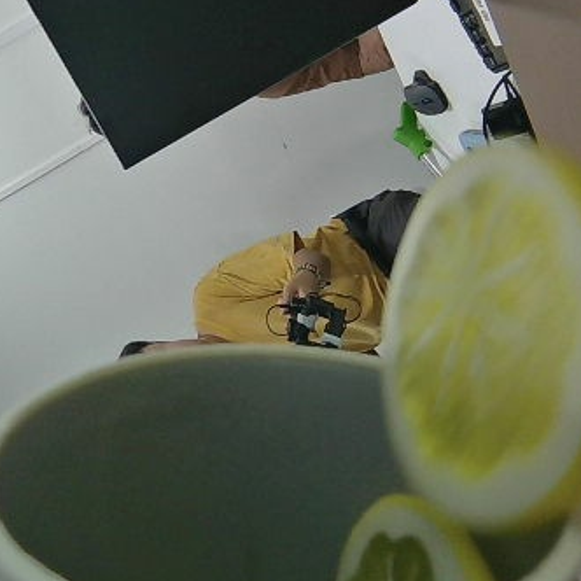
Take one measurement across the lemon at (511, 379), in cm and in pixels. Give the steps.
Actual size ≈ 6.2 cm
Endpoints: (511, 140), (511, 529)
Apparent size = 529 - 140 = 389 px
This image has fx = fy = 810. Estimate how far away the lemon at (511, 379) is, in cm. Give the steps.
Distance from the camera = focal length × actual size / apparent size = 810 × 6.2 / 389 = 12.9 cm
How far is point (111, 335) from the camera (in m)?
2.955
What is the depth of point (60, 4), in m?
0.744
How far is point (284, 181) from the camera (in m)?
2.859
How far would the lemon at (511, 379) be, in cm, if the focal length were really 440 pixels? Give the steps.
Distance from the camera = focal length × actual size / apparent size = 440 × 6.2 / 389 = 7.0 cm
